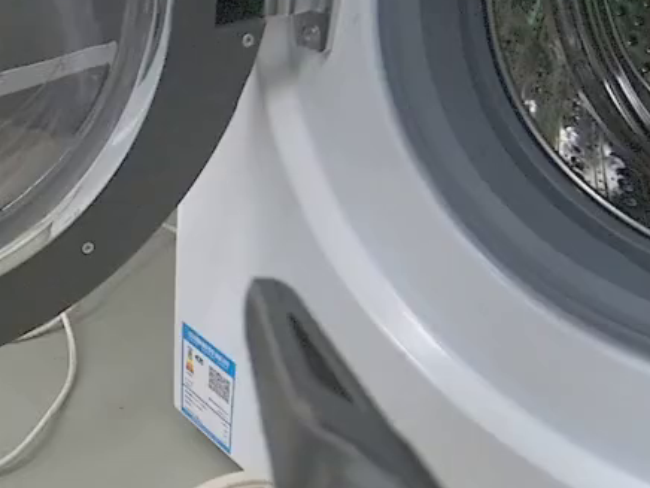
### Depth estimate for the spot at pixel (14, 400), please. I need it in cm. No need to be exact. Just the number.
71

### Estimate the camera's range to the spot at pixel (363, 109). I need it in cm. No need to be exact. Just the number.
46

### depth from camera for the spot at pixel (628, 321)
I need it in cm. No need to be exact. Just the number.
40

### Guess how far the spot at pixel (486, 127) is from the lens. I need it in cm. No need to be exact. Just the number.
46

